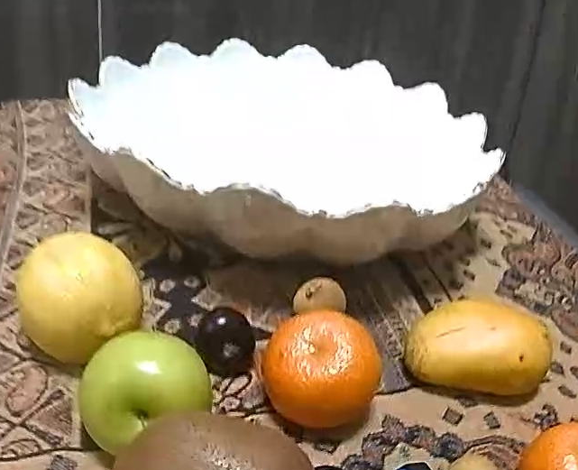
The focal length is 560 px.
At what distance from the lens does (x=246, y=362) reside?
0.236 m

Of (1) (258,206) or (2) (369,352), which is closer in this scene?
(2) (369,352)

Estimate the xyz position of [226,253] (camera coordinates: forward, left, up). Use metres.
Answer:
(0.316, 0.036, -0.010)

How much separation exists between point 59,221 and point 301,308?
6.25 inches

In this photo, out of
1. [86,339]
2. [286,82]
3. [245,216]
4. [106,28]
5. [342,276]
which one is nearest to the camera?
[86,339]

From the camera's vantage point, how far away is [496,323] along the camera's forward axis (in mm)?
243

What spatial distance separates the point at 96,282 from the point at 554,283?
0.290 meters

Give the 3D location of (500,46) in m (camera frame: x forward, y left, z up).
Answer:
(0.606, -0.260, 0.226)

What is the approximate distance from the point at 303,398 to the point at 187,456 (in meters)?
0.071

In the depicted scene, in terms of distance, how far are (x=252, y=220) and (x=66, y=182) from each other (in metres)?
0.169

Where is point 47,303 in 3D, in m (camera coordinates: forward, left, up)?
(0.197, 0.092, -0.026)

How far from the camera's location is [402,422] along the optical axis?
0.227m

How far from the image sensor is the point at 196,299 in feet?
0.908

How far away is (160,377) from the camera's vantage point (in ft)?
0.577

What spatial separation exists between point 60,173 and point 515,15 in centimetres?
52.1

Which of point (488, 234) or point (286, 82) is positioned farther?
point (286, 82)

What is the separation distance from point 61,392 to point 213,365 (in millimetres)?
66

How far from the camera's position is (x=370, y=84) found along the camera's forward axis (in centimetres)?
46.1

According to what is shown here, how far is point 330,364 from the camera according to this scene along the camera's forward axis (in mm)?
203

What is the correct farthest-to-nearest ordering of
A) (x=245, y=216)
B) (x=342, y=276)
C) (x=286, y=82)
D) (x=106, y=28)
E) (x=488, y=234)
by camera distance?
(x=106, y=28)
(x=286, y=82)
(x=488, y=234)
(x=342, y=276)
(x=245, y=216)

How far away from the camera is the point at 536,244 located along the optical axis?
0.384 m

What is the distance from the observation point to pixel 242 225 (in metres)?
0.259

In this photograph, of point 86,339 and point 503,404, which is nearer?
point 86,339
